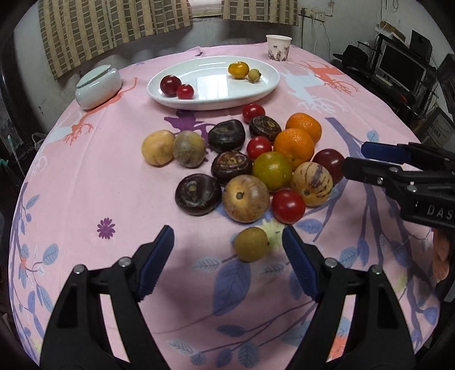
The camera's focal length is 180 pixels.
For the round small fruit seen at (252, 247), the width is 2.8 centimetres.
